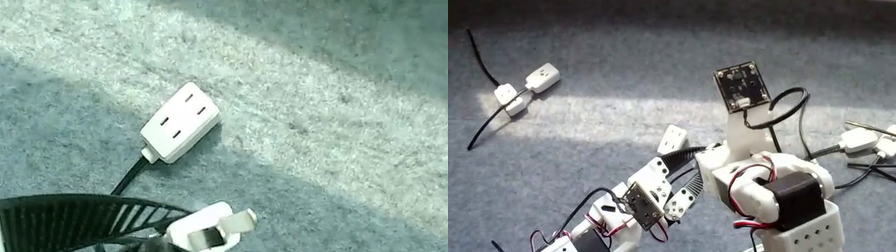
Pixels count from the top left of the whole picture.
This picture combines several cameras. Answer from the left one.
Query: What's the physical length of the outlet socket @ column 180, row 121?
Result: Around 5.7 cm long.
Query: How wide do my fingers need to spread to hold the outlet socket @ column 180, row 121?
Result: I'd say 3.2 cm.
